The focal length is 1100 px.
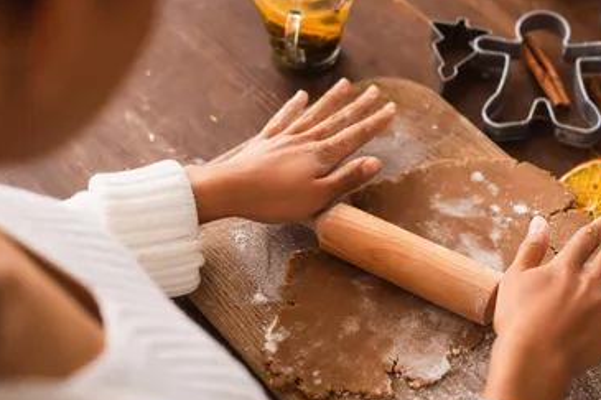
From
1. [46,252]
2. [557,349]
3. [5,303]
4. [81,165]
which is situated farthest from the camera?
[81,165]

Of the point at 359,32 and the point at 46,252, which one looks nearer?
the point at 46,252

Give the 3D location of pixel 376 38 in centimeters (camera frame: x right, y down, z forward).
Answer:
(8, -18, 122)

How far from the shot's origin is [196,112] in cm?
115

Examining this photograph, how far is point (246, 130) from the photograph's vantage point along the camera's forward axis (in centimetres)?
114

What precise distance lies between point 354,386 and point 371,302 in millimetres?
85

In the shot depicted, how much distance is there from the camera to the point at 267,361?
0.93 metres

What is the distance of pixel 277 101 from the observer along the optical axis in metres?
1.16

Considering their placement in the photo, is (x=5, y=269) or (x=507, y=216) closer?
(x=5, y=269)

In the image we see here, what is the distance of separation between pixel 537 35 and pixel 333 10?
25cm

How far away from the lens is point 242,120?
115cm

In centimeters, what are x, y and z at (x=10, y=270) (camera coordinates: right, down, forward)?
(-17, 4, 63)

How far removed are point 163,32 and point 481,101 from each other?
361mm

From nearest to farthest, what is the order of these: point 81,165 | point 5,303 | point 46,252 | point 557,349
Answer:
point 5,303 < point 46,252 < point 557,349 < point 81,165

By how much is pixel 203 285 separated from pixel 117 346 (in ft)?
1.23

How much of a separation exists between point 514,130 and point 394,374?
1.05 feet

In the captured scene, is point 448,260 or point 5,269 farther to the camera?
point 448,260

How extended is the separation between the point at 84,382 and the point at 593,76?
76 cm

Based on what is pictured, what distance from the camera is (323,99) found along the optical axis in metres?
1.07

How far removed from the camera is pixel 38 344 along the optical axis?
586 mm

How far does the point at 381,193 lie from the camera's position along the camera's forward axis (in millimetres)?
1028

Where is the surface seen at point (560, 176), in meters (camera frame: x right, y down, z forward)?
(0.26, -0.02, 1.08)

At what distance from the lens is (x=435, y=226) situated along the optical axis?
101 cm
